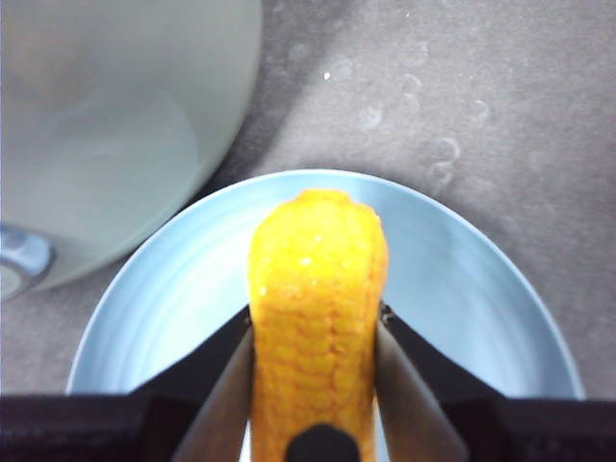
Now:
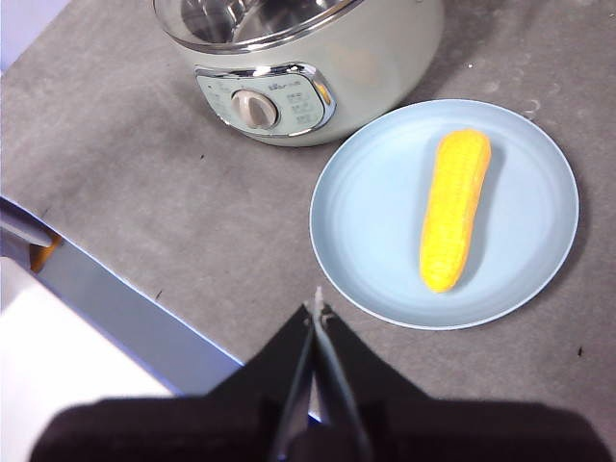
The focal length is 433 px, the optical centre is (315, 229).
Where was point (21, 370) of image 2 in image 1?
out of view
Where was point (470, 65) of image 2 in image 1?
[326, 75]
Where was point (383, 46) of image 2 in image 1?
[106, 109]
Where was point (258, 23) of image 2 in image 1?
out of view
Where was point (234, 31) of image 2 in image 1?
out of view
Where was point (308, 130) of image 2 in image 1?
[17, 288]
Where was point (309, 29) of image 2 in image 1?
out of view
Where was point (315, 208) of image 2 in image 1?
hidden
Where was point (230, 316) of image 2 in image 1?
out of view
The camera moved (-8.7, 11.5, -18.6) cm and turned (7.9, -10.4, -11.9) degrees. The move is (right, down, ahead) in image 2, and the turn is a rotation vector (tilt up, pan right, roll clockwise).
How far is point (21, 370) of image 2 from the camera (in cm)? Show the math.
Same point in image 1: out of view, so can't triangulate
Depth by eye ≈ 42.3 cm
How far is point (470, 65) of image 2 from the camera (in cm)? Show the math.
Same point in image 1: (326, 75)
Lens distortion: small
Corrected for the turn = (326, 75) rotated by (-7.9, 10.4, 11.9) degrees = (429, 150)
Shift in y = 150 - 65 = 85 px
Pixels from centre = 150 - 229 = -79 px
Depth = (focal length · move down - pixels from centre · move ahead) / shift = (433 · 11.5 - (-79) · (-18.6)) / 85 = (4979.5 - 1469.4) / 85 = 3510.1 / 85 = 41.3 cm
